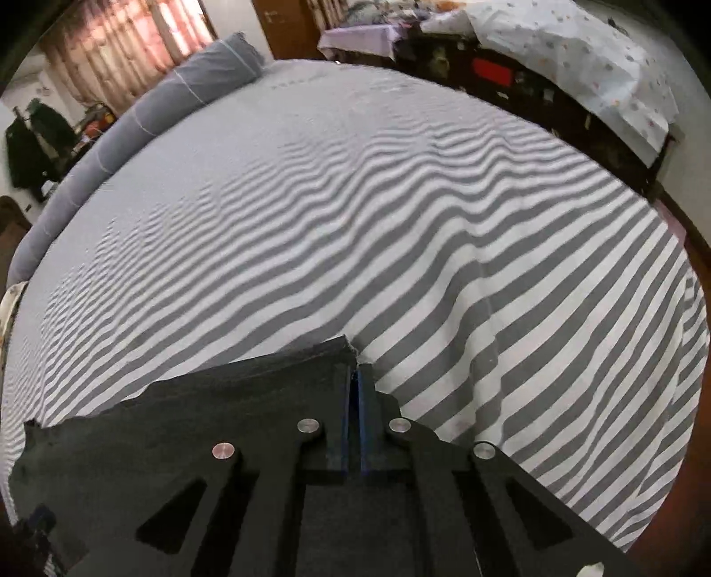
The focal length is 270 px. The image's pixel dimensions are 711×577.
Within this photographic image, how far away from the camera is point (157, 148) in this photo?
0.474m

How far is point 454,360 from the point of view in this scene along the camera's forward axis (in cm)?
11.3

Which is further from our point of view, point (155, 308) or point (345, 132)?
point (345, 132)

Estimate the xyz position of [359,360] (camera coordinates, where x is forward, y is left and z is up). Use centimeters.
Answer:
(12.6, -0.3, -2.8)

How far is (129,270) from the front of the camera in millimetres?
216

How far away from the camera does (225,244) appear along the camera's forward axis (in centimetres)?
19.2

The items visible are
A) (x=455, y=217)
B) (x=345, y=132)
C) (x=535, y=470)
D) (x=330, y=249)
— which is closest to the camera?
(x=535, y=470)

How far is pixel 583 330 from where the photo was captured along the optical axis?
107 millimetres

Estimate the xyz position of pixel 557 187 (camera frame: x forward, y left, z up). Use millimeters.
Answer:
(158, -161, 90)

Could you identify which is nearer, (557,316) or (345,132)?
(557,316)

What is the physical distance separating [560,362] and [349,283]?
12.1 centimetres

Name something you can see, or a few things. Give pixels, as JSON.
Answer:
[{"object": "brown wooden door", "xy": [284, 24]}]

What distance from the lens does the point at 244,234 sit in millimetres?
193

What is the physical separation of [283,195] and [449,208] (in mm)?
133

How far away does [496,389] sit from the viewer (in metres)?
0.102

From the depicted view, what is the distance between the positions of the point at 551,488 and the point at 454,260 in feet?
0.414

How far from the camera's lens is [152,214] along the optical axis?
26.4cm

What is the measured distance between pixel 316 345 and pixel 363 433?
0.204 feet
